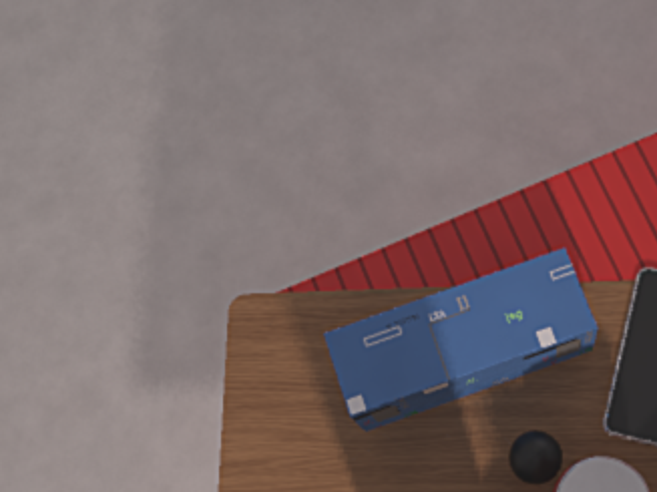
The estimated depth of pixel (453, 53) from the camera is 1.6 meters.
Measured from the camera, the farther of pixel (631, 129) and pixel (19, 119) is pixel (19, 119).
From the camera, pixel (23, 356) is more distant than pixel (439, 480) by 0.8 meters.
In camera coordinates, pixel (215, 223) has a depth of 1.6 meters.
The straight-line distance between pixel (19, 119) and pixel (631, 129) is 1.0 meters.
